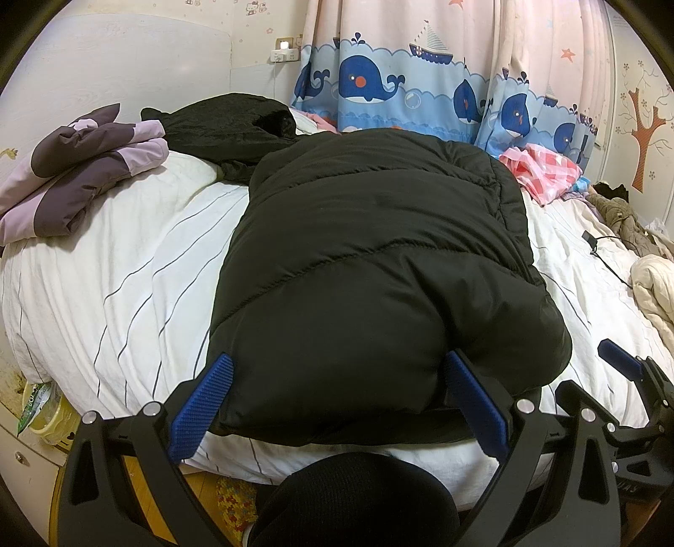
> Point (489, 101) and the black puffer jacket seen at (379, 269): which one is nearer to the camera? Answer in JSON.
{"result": "black puffer jacket seen at (379, 269)"}
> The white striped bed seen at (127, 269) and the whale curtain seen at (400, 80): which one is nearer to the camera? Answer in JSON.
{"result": "white striped bed"}
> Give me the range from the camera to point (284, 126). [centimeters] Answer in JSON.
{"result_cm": 61.7}
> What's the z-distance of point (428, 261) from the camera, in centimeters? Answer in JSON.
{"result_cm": 10.1}
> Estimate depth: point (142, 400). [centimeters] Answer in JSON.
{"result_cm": 17.6}
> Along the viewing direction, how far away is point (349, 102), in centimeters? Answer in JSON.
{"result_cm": 87.9}
